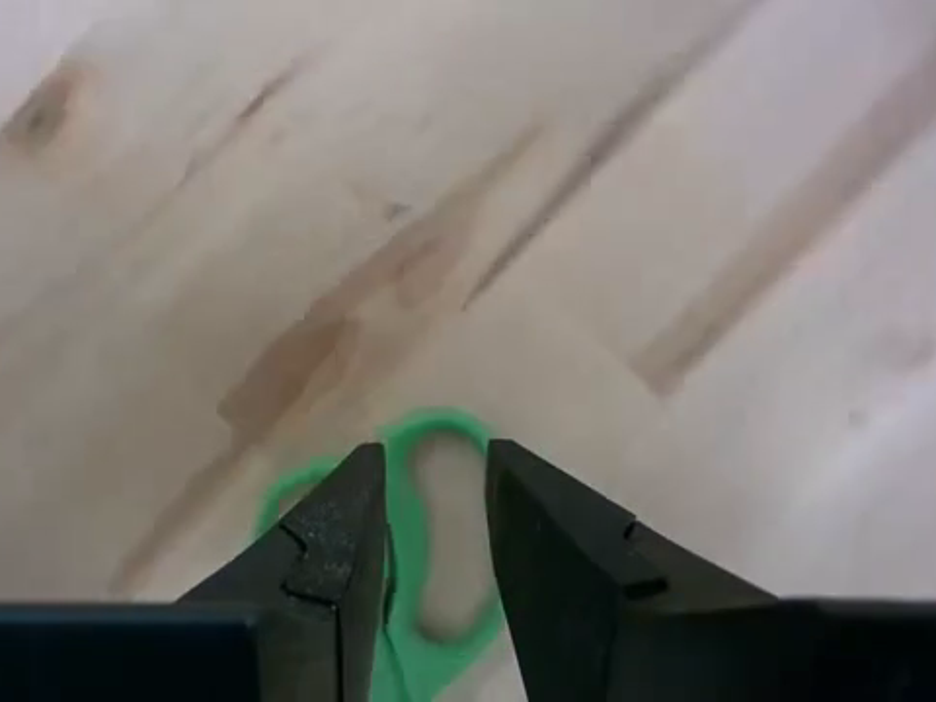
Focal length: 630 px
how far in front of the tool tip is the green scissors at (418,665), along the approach around 1.1 cm
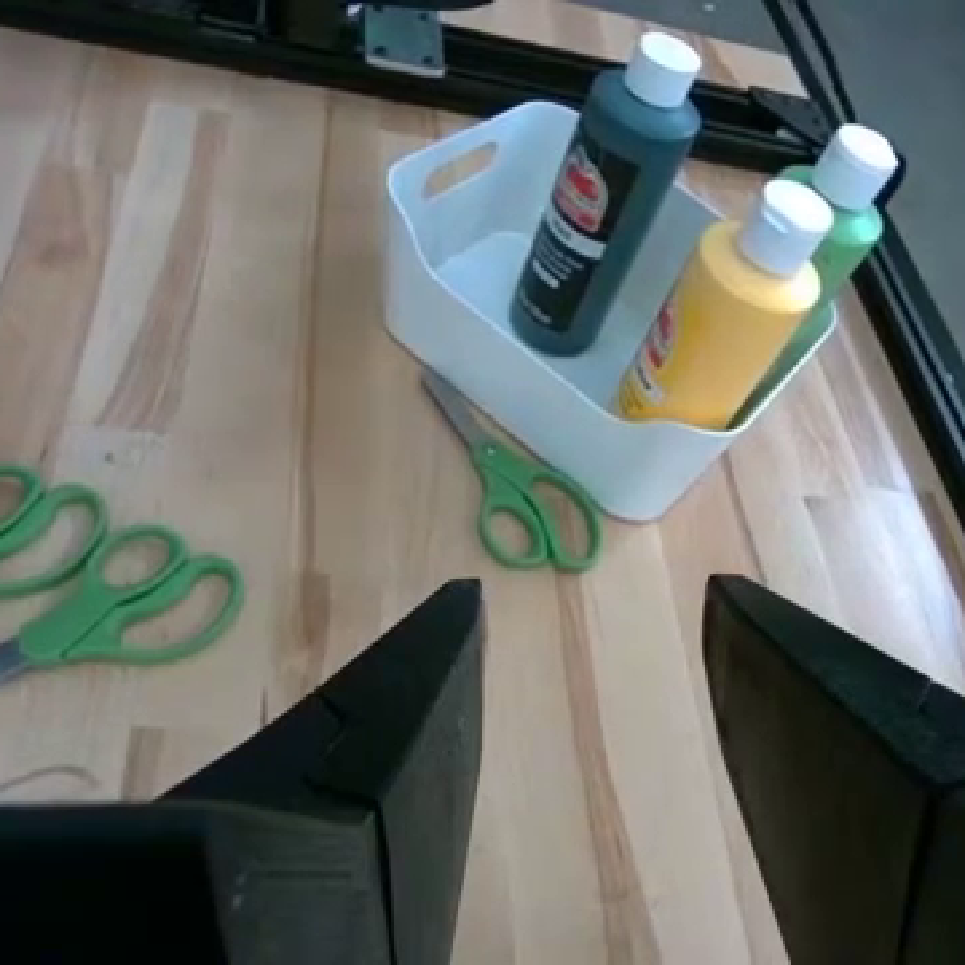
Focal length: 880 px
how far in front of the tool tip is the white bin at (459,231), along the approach around 39.2 cm
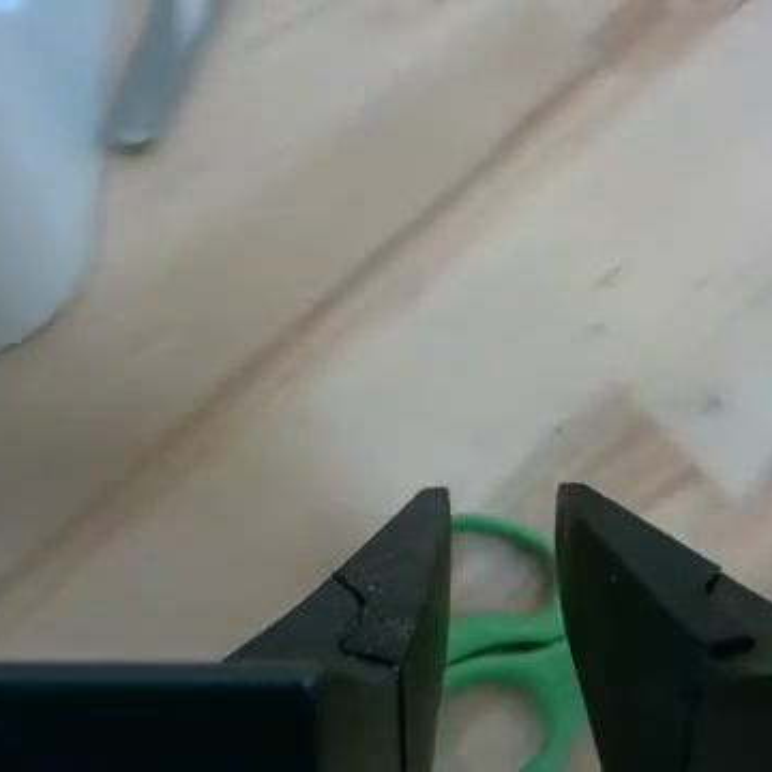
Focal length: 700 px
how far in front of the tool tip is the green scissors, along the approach around 2.0 cm
